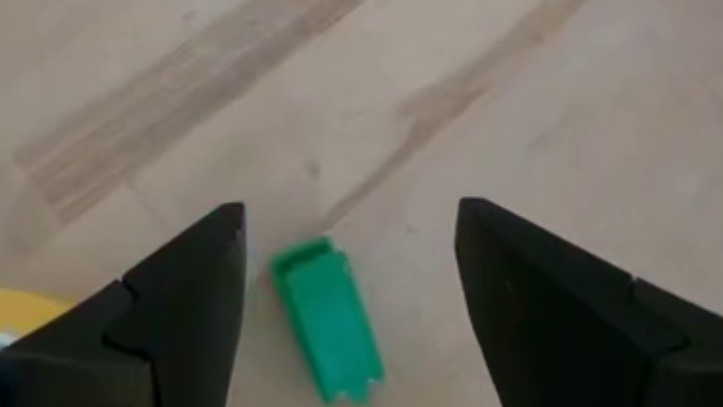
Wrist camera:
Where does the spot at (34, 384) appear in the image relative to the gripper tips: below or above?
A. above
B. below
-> B.
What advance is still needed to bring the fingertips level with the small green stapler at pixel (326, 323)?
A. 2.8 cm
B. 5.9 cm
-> A.
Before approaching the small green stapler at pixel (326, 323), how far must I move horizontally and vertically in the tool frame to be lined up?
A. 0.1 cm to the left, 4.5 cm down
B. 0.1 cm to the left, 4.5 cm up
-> A.
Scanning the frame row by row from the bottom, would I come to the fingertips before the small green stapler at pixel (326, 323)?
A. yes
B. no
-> B.
